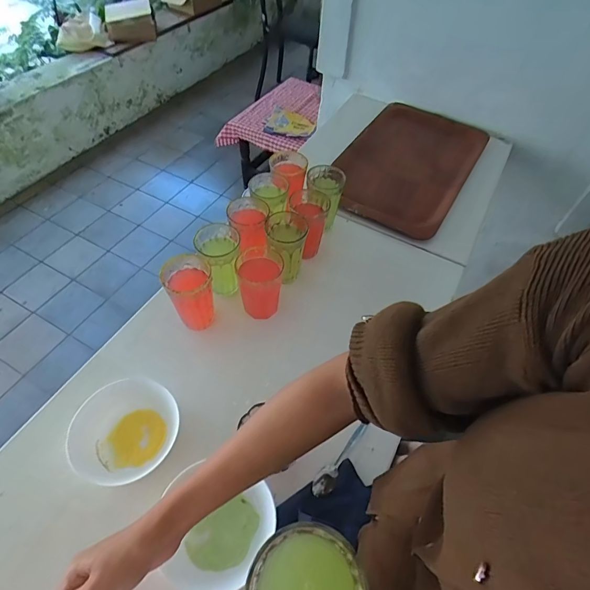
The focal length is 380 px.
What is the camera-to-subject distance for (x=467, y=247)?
1.400 m

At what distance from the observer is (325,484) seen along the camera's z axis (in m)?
0.549

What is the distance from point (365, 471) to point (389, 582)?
0.175 metres

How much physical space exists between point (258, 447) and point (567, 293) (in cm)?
25.9

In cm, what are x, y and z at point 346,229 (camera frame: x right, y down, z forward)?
(12.1, -15.4, 88.7)

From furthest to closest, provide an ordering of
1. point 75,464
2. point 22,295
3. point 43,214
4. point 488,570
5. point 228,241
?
point 43,214 > point 22,295 > point 228,241 > point 75,464 > point 488,570

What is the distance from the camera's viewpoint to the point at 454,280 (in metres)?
0.856

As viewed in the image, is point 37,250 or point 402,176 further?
point 37,250

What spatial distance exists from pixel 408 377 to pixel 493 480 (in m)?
0.076

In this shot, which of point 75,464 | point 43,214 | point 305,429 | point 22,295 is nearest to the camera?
point 305,429

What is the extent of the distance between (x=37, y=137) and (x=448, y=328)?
8.579 feet

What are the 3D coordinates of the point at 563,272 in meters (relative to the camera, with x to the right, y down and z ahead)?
(0.147, -0.012, 0.206)

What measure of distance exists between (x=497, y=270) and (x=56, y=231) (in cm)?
215.1

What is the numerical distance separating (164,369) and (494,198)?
1.138 metres

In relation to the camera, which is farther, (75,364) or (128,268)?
(128,268)

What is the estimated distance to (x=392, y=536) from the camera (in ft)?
1.277

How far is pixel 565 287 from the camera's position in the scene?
0.203 m

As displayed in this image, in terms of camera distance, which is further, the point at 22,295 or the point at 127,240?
the point at 127,240

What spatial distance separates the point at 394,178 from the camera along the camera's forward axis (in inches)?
39.86

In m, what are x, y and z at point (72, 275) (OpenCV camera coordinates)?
(-1.056, -0.091, 1.789)

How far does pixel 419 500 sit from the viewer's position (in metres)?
0.395

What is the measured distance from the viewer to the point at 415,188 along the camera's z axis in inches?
41.16

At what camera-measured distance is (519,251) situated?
1.484 meters
